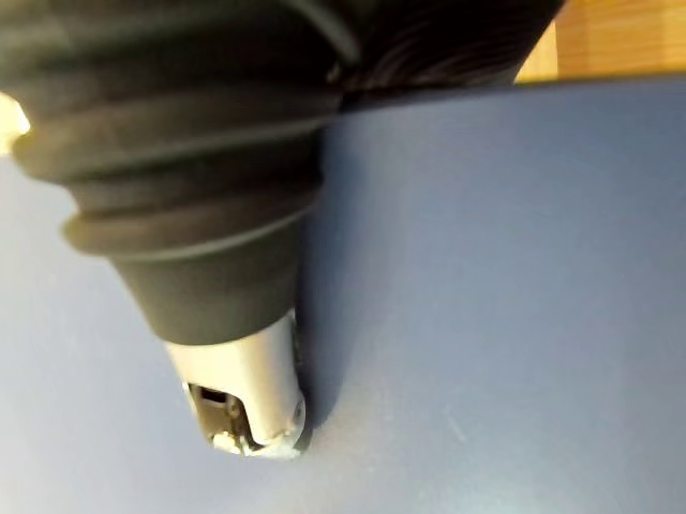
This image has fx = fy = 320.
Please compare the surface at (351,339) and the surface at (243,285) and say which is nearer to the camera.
surface at (243,285)
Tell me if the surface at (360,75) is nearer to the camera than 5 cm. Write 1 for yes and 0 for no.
0
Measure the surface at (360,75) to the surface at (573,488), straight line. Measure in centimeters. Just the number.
11.1
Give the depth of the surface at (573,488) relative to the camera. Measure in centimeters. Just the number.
7.9
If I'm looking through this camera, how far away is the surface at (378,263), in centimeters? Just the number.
10.1
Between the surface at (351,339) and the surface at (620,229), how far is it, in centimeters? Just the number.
7.7
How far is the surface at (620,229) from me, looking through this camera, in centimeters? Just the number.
6.8
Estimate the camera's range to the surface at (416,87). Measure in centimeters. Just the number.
6.7
